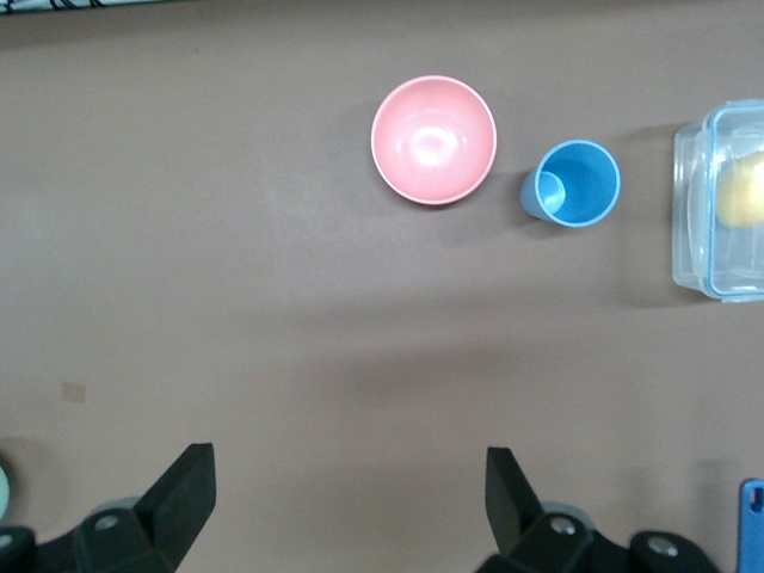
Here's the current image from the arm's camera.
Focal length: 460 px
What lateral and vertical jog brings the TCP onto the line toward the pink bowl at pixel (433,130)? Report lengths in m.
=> 0.071 right, 0.197 up
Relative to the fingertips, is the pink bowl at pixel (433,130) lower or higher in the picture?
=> higher
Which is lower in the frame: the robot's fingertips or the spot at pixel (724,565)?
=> the spot at pixel (724,565)
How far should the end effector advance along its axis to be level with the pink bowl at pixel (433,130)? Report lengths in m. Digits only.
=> 0.391
